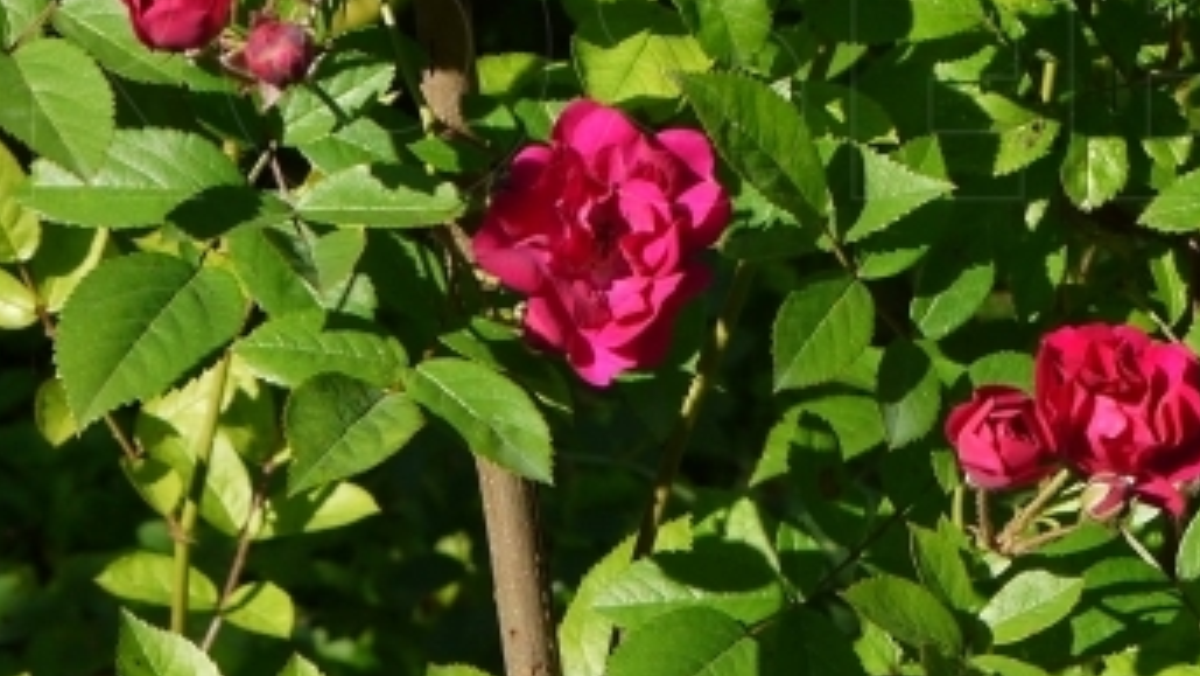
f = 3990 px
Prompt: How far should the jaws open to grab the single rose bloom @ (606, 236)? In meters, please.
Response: Just about 0.051 m.

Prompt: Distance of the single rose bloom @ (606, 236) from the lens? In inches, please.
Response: Somewhere near 31.8 in.

